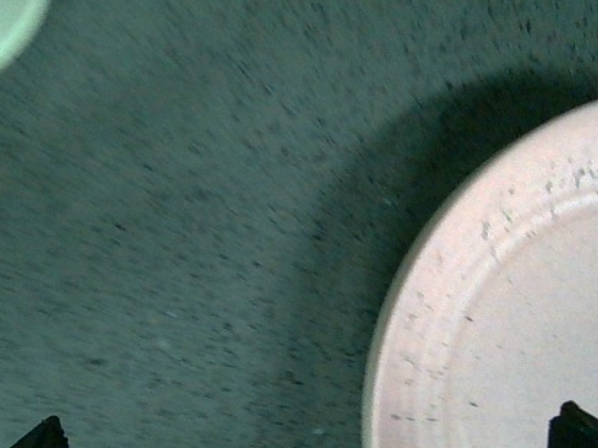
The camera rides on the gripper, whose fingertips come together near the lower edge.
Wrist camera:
The gap between the jaw tips and the cream plate at pixel (559, 284) is about 166 mm.
